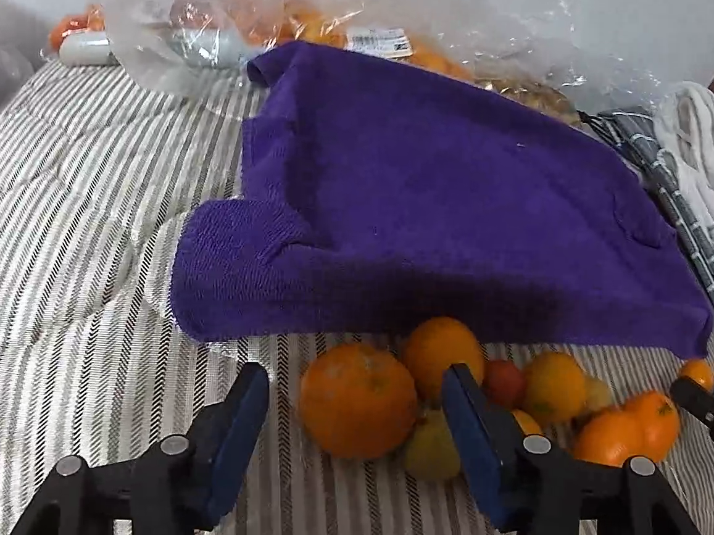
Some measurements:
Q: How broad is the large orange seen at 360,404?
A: 4.0 cm
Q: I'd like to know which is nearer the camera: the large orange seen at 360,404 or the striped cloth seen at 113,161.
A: The large orange
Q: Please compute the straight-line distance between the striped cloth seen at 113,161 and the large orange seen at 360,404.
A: 18.6 cm
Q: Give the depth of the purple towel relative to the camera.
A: 21.5 cm
